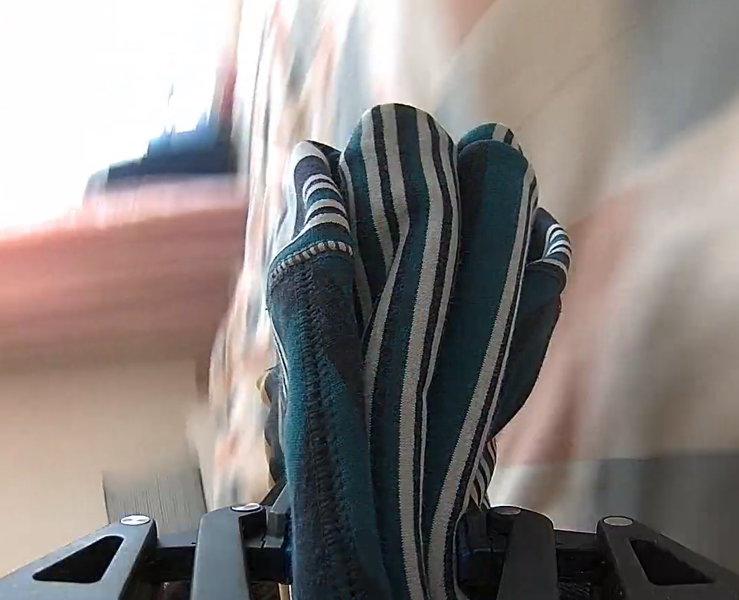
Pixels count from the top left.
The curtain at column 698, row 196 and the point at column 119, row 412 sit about 2.17 m from each other.
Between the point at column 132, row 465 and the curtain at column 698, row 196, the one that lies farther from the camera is the point at column 132, row 465.
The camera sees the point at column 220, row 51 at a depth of 2.07 m.
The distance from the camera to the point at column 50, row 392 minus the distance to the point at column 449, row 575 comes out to 1.83 m.
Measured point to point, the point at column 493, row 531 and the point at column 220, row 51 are 2.42 m apart.
